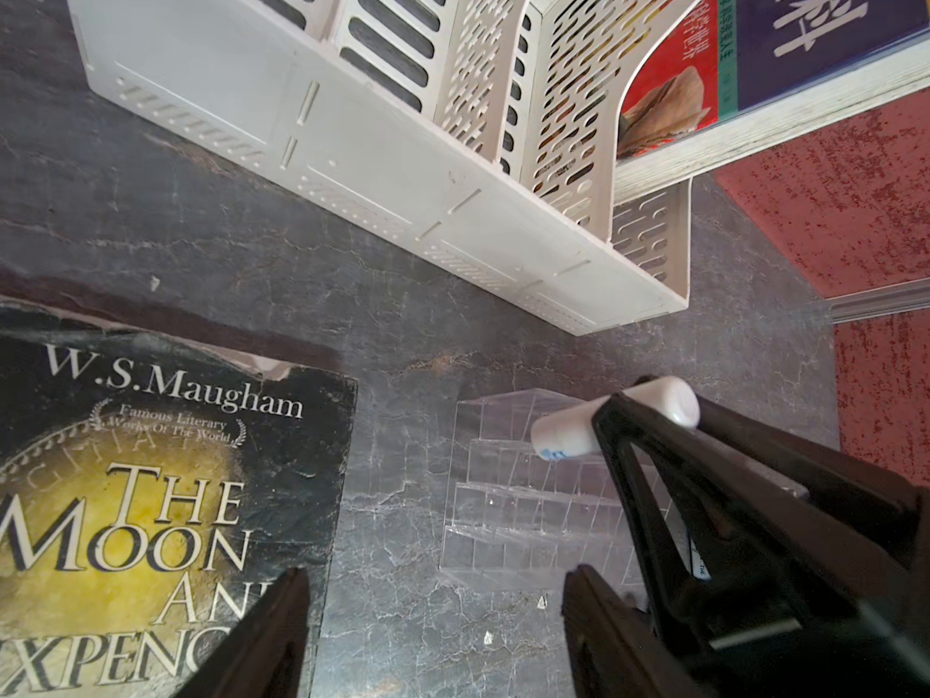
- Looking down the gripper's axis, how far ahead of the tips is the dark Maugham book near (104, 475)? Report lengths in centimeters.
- That'd be 5.5 centimeters.
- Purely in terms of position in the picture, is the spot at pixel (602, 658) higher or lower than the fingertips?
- The spot at pixel (602, 658) is lower in the picture.
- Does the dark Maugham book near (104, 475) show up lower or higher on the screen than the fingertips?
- In the shot, the dark Maugham book near (104, 475) appears higher than the fingertips.
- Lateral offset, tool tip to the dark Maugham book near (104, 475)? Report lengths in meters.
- About 0.124 meters to the left.
